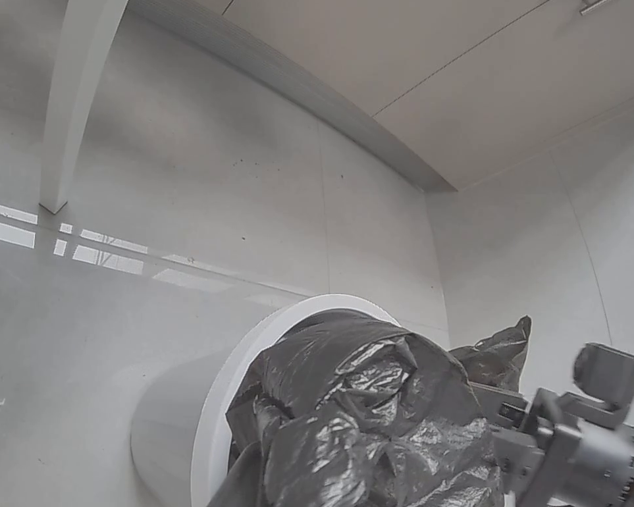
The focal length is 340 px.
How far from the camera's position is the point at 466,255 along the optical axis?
0.928 m

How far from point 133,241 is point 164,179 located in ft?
0.363

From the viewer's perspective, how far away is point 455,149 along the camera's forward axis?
0.833 m

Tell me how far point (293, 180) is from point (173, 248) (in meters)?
0.302

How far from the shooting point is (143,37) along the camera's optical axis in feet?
1.666

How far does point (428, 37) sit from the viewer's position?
21.83 inches

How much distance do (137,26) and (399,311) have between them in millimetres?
794

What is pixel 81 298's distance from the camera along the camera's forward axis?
321 mm

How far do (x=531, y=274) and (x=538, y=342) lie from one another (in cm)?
16.5

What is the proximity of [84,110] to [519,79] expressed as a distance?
2.537 feet

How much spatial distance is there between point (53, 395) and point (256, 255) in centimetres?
34.0

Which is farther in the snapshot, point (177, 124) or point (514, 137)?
point (514, 137)

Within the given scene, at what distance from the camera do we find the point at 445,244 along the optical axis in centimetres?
98.5

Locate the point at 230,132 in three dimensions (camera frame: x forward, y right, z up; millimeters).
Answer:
(578, -151, 219)

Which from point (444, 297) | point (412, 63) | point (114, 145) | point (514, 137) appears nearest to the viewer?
point (114, 145)

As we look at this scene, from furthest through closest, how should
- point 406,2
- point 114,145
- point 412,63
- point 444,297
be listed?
1. point 444,297
2. point 412,63
3. point 406,2
4. point 114,145

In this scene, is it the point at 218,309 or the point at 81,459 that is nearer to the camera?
the point at 81,459

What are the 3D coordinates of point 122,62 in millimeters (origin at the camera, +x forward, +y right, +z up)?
(461, -307, 318)

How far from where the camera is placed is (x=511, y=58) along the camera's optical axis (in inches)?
22.92

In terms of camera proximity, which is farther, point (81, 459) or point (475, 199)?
point (475, 199)

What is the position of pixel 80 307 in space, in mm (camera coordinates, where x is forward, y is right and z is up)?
(318, -259, -58)

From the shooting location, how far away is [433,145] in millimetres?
820

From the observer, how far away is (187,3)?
0.505 meters
